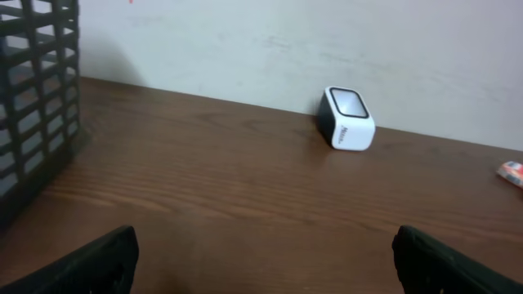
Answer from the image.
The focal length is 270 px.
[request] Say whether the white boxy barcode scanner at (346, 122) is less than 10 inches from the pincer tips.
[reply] no
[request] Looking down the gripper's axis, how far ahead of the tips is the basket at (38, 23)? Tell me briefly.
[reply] Looks like 6.7 inches.
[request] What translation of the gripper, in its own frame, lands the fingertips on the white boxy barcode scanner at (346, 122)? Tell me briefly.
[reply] Go 5.9 inches right, 3.9 inches down and 15.1 inches forward.
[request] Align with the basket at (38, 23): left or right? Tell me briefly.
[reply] The basket at (38, 23)? left.
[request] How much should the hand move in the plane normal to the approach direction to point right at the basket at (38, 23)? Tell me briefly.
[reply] The gripper should go 7.3 inches left and 2.7 inches up.
